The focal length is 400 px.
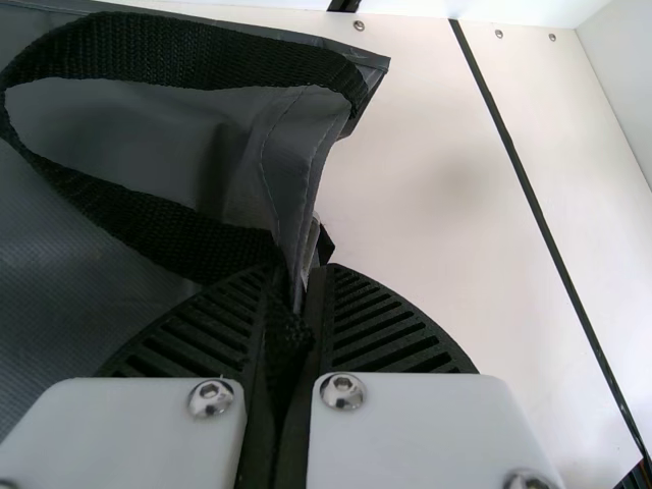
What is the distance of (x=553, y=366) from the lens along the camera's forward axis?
0.438 metres

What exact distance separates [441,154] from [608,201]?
12.22 inches

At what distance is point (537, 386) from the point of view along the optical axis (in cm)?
42.0

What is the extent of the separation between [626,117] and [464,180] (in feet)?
1.329

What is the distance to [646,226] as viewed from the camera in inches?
23.67

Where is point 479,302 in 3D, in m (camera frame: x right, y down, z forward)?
(0.160, 0.067, 0.415)

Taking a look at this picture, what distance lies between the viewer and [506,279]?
0.441 meters

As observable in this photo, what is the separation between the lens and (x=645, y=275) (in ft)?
1.854

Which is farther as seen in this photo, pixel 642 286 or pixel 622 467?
pixel 642 286

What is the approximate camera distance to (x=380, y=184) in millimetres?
399

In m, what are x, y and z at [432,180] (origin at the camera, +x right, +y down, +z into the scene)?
(0.115, -0.062, 0.431)

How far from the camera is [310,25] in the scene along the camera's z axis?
1.360 feet

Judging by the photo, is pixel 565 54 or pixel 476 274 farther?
pixel 565 54

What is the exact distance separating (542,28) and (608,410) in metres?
0.559

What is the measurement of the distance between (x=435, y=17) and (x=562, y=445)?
524 mm

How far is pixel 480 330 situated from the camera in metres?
0.405

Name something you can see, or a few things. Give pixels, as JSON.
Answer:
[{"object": "black carrying handle", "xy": [205, 52]}]

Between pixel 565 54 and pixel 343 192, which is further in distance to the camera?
pixel 565 54
